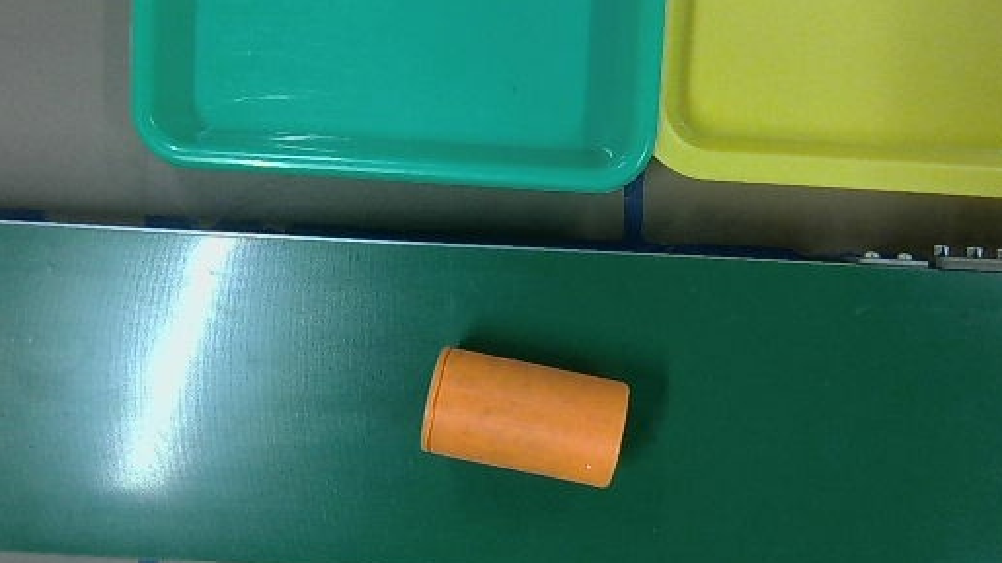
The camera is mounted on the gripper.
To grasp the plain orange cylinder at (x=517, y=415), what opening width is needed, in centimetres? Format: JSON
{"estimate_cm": 4.4}
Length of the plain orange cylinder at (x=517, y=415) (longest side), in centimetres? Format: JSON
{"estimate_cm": 8.1}
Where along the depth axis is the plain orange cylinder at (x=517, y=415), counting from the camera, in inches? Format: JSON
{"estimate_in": 14.7}
